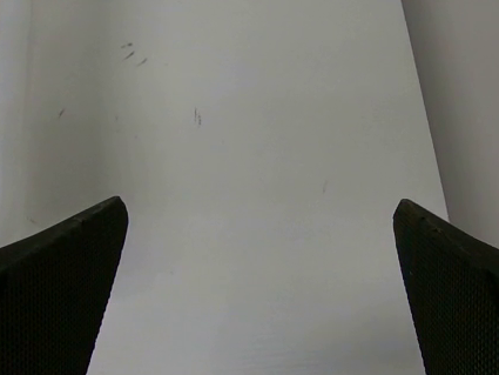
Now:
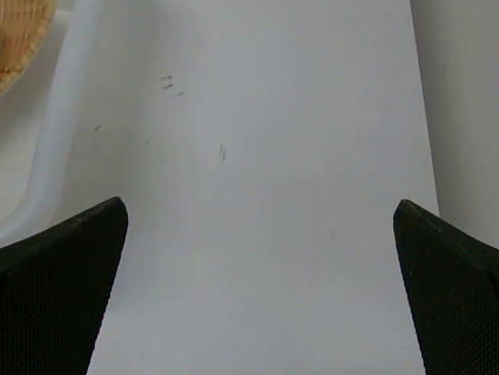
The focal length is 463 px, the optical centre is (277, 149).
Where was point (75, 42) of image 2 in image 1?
[7, 30]
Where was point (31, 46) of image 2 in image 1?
out of view
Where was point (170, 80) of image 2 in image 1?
[131, 47]
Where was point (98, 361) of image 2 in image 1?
[103, 347]
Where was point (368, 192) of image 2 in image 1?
[356, 134]
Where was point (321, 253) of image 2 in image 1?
[314, 205]
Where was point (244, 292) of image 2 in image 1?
[241, 257]
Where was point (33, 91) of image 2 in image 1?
out of view
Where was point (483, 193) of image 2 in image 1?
[477, 118]
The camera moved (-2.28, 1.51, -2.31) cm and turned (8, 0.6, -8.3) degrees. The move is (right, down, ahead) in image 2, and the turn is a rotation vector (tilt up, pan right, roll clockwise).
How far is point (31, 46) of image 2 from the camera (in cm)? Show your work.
Same point in image 1: out of view, so can't triangulate
Depth ≈ 39.0 cm
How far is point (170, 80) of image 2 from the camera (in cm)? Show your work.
Same point in image 1: (131, 47)
Lens distortion: small
Corrected for the turn = (131, 47) rotated by (-8, -0.6, 8.3) degrees = (140, 93)
Disparity in x = 140 − 170 = -30 px
Pixels from centre = 140 − 277 = -137 px
Depth = (focal length × move right − pixels from centre × move ahead) / disparity = (463 × (-2.28) − (-137) × (-2.31)) / (-30) = (-1055.64 − 316.47) / (-30) = -1372.11 / (-30) = 45.7 cm
